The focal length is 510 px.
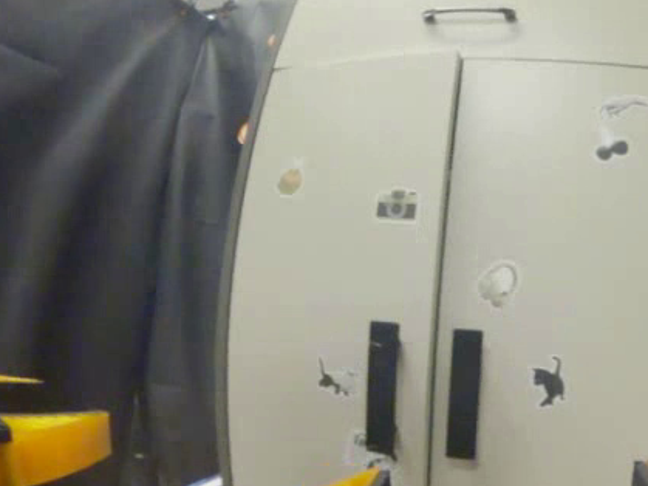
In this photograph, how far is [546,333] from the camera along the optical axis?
1.444ft

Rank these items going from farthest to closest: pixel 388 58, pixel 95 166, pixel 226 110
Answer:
1. pixel 226 110
2. pixel 95 166
3. pixel 388 58

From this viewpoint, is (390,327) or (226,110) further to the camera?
(226,110)

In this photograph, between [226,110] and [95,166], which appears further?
[226,110]

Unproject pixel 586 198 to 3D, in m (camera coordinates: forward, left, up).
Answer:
(0.448, -0.262, 0.054)

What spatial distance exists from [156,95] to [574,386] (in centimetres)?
102.2

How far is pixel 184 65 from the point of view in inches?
43.05

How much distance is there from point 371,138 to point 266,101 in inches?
6.49

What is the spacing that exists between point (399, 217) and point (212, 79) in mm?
806

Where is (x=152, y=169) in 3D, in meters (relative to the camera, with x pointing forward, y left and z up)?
(1.032, 0.384, 0.176)

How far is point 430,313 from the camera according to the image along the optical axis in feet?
1.594

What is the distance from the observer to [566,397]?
421 millimetres

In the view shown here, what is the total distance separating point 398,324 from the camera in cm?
49.6

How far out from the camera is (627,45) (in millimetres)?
465

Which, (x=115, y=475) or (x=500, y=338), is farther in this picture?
(x=115, y=475)

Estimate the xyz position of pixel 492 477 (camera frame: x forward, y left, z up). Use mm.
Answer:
(437, -156, -275)

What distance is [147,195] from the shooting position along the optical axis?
3.358ft

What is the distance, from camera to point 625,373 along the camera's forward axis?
402mm

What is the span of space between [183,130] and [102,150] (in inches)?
8.82

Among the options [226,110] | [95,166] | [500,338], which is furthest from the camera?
[226,110]

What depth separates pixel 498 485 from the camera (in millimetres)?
433

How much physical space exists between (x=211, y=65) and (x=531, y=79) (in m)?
0.857

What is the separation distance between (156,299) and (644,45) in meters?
1.015
